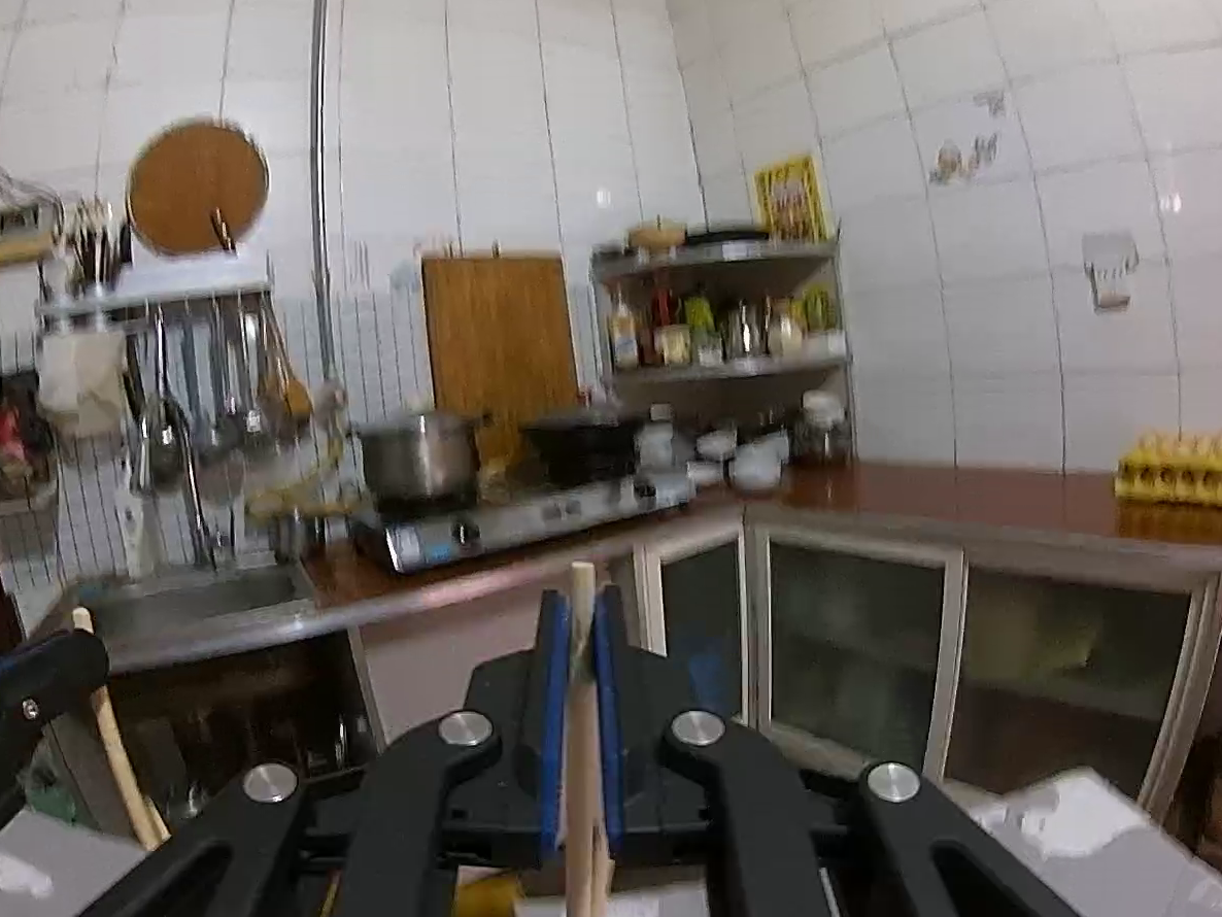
**Question:** Could you tell me whether the pot @ (416,457) would fit into a gap 0.1 meters wide? True or false?
**Answer:** False.

